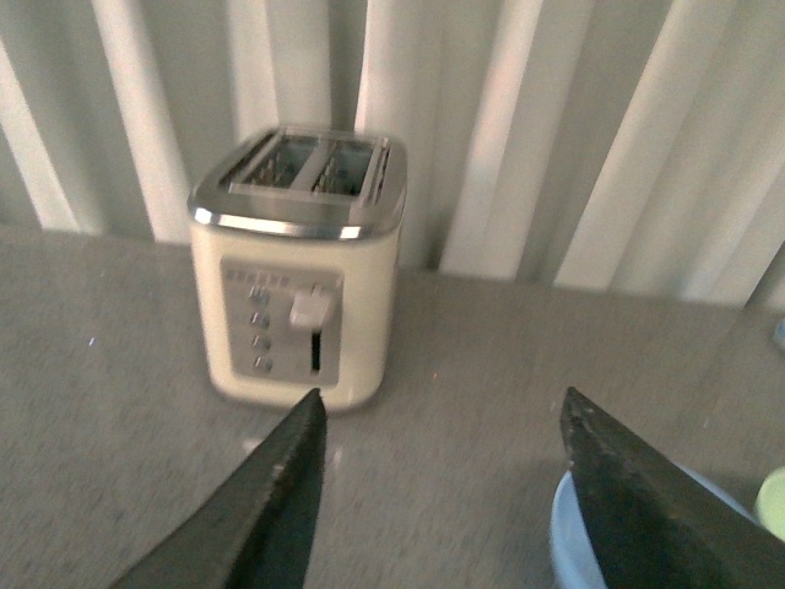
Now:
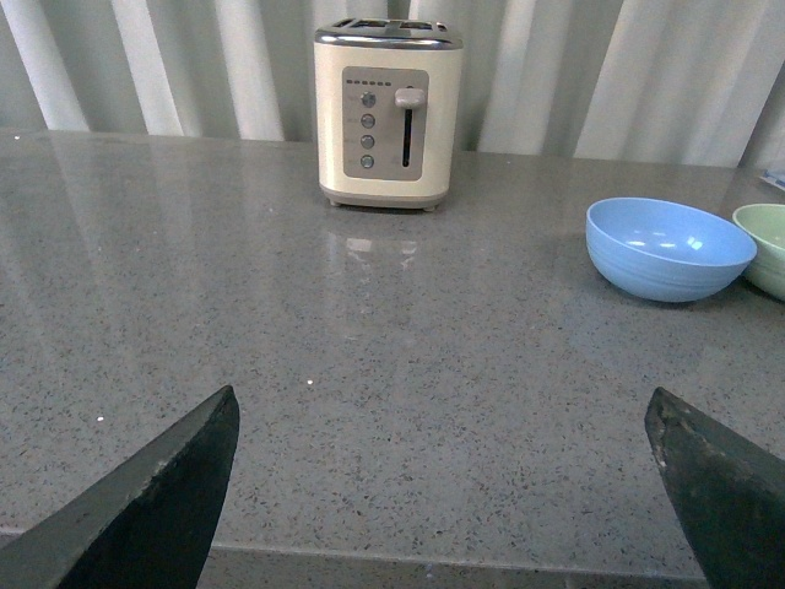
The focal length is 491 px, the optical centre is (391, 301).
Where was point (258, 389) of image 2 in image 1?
out of view
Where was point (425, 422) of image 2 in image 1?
out of view
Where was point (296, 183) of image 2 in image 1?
[194, 337]
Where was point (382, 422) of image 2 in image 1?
out of view
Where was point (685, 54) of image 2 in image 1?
[692, 180]
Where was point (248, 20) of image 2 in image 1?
[153, 110]
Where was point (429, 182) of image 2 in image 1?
[350, 388]
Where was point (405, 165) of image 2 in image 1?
[314, 374]
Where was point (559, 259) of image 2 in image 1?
[517, 533]
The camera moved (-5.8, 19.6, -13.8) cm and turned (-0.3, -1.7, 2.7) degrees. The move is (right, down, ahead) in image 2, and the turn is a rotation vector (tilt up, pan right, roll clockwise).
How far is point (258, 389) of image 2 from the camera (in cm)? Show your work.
Match in image 1: out of view, so can't triangulate
Estimated depth: about 30.9 cm
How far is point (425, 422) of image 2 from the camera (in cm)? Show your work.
Match in image 1: out of view, so can't triangulate
Estimated depth: about 29.1 cm
